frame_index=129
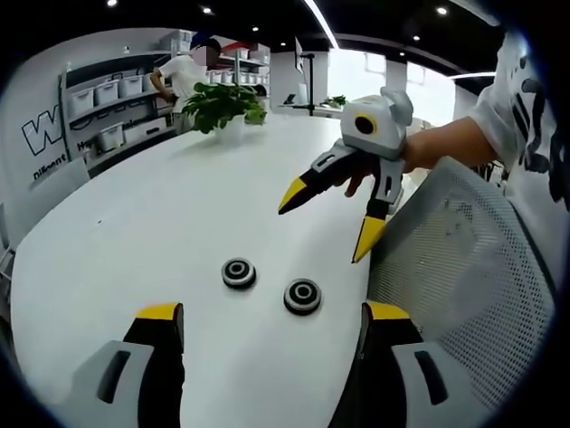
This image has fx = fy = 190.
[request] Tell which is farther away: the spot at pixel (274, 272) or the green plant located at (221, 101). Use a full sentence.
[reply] Depth comparison of the spot at pixel (274, 272) and the green plant located at (221, 101): the farther is the green plant located at (221, 101).
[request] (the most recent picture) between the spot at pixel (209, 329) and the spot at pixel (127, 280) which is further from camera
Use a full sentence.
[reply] Of the spot at pixel (209, 329) and the spot at pixel (127, 280), the more remote from the camera is the spot at pixel (127, 280).
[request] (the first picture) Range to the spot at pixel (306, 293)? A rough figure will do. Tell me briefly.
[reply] The depth of the spot at pixel (306, 293) is 21 centimetres.
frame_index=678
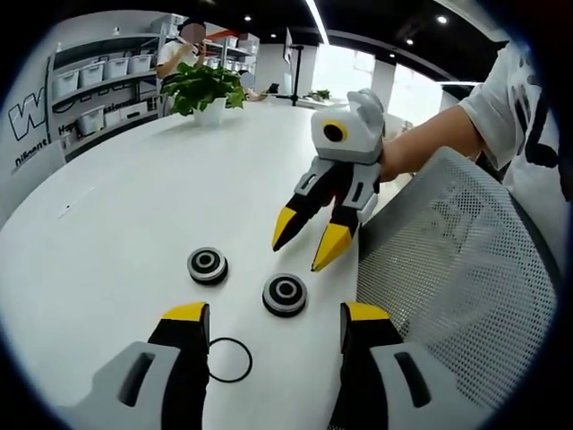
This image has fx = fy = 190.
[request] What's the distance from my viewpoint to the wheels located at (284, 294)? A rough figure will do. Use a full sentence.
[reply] The camera depth at the wheels located at (284, 294) is 17 centimetres.
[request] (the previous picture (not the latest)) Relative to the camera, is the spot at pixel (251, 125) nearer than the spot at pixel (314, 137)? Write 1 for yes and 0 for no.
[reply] 0
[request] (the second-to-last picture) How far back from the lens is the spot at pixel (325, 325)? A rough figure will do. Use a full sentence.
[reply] The photo places the spot at pixel (325, 325) at a depth of 19 centimetres.
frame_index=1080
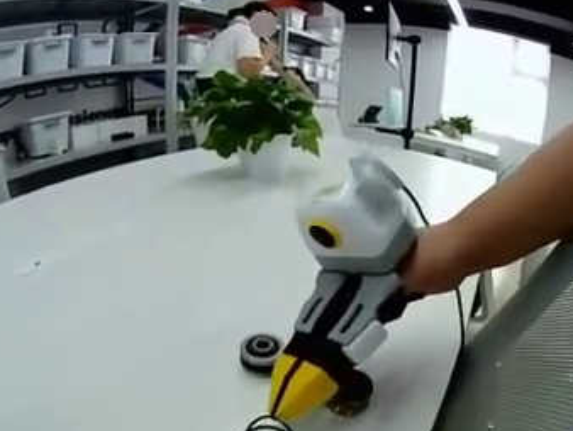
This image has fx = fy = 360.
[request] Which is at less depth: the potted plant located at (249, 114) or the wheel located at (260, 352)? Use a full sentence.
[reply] Of the potted plant located at (249, 114) and the wheel located at (260, 352), nearest the camera position is the wheel.
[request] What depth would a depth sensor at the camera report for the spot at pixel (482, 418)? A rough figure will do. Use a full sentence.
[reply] The spot at pixel (482, 418) has a depth from the camera of 24 centimetres.
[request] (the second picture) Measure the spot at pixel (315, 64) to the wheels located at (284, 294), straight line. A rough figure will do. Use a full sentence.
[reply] The distance separating the spot at pixel (315, 64) and the wheels located at (284, 294) is roughly 570 centimetres.
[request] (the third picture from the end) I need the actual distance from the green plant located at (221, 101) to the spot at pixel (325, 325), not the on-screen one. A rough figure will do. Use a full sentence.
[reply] The real-world distance between the green plant located at (221, 101) and the spot at pixel (325, 325) is approximately 82 centimetres.
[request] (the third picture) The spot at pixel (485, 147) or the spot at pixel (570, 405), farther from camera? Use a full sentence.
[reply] Of the spot at pixel (485, 147) and the spot at pixel (570, 405), the one with the larger depth is the spot at pixel (485, 147).
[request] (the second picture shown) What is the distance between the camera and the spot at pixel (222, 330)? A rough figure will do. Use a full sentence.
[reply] The camera sees the spot at pixel (222, 330) at a depth of 15 centimetres.
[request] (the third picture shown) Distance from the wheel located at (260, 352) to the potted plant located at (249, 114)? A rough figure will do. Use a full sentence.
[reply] Going straight from the potted plant located at (249, 114) to the wheel located at (260, 352) covers 73 centimetres.
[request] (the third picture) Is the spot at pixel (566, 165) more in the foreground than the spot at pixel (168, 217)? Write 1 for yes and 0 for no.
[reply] 1
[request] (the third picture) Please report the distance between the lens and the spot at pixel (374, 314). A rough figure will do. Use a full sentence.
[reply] The camera depth at the spot at pixel (374, 314) is 24 centimetres.
